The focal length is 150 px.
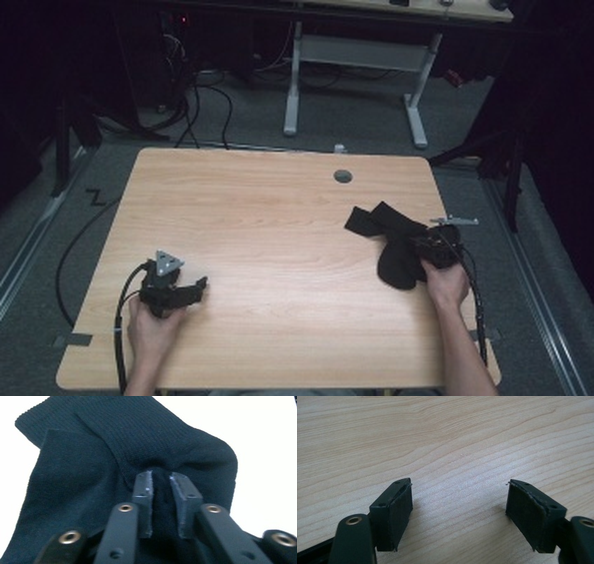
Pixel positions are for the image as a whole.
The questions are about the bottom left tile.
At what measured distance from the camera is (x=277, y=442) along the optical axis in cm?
12.7

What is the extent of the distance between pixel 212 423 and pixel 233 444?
0.036 metres

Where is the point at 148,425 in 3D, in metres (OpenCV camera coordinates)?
(0.001, -0.047, 0.131)

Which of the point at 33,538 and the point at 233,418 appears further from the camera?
the point at 233,418

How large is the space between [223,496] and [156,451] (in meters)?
0.058

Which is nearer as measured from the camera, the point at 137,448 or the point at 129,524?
the point at 129,524

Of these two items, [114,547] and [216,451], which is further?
[216,451]

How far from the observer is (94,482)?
117 mm

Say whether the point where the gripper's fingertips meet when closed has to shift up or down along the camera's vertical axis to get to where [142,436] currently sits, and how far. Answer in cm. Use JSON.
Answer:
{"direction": "up", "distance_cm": 4.2}

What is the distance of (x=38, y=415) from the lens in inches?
5.88

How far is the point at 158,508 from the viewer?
93mm

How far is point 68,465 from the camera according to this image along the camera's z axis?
0.114 metres

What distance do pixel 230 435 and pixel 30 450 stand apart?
18.1cm

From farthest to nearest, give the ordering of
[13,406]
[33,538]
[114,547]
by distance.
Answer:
1. [13,406]
2. [33,538]
3. [114,547]

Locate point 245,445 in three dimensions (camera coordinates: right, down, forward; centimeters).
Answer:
(7.9, -2.8, 12.3)

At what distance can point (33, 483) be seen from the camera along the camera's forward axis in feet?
0.327

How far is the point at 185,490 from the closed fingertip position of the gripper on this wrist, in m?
0.033

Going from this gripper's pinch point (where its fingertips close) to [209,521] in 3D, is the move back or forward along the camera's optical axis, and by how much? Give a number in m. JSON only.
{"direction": "back", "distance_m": 0.050}

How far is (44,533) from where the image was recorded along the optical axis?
9.7 cm

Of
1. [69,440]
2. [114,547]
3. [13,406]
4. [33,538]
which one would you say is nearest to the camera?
[114,547]

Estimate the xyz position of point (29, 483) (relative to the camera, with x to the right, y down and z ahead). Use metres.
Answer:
(-0.079, 0.002, 0.100)

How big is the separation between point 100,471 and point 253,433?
0.135 meters

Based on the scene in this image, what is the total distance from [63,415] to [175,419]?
0.355 ft

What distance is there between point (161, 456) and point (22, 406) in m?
0.178

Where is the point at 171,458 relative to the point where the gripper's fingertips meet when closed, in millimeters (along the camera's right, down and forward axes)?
(9, -23, 5)

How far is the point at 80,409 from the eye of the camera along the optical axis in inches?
5.82

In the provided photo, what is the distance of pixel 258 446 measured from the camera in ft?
0.420
